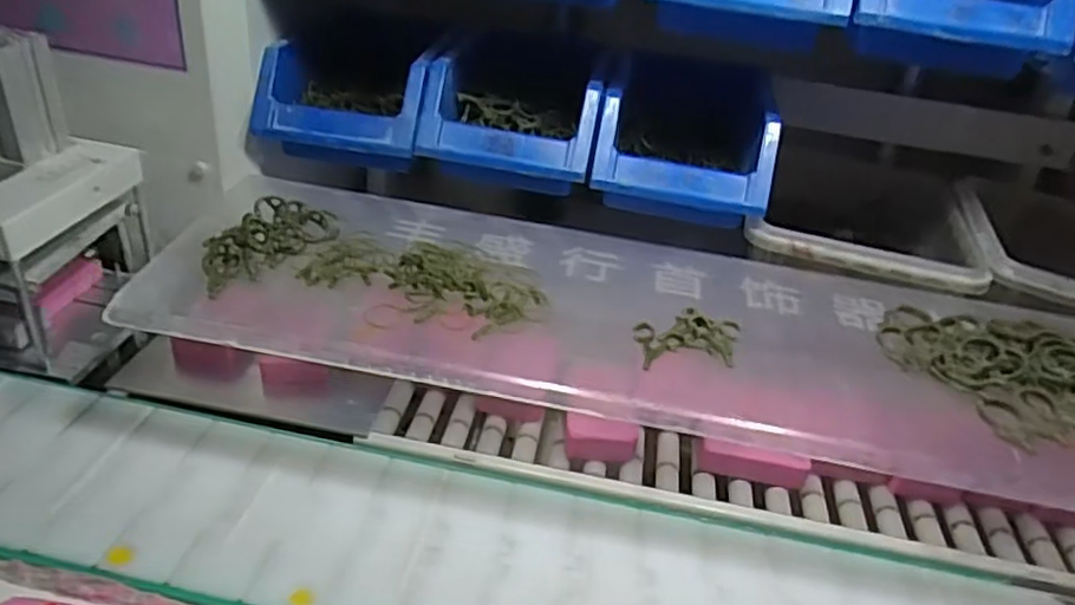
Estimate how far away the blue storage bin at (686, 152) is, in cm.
56.4
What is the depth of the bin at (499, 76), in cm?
57.8
